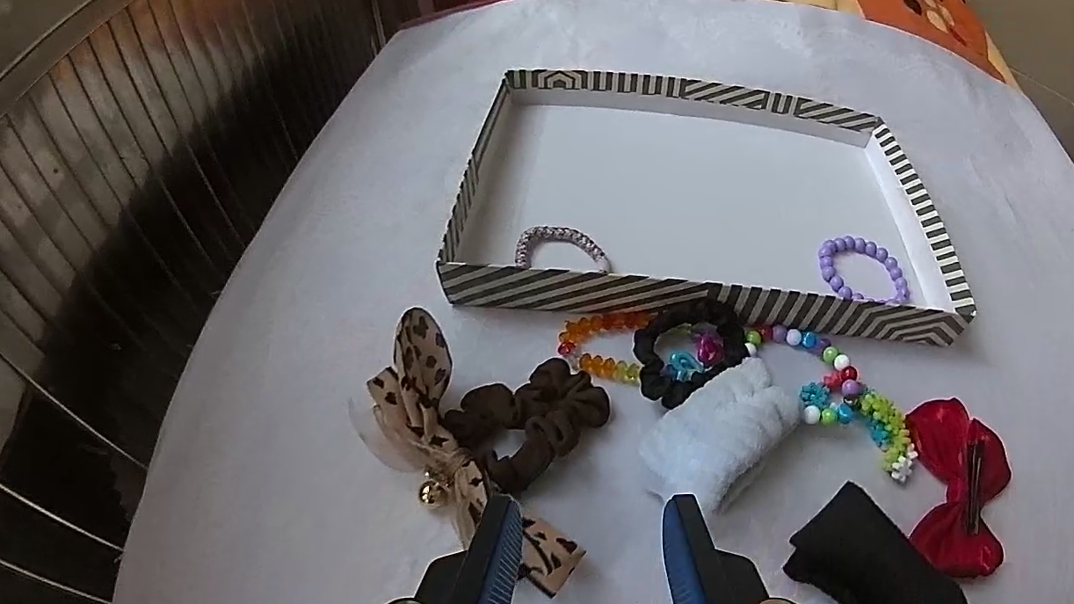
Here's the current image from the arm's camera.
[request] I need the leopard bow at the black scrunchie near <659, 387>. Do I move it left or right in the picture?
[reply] Right
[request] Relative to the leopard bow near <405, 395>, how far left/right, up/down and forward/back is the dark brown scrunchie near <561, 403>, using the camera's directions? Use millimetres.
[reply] Right 72 millimetres, down 4 millimetres and forward 17 millimetres
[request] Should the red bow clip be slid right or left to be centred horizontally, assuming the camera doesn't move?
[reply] Left
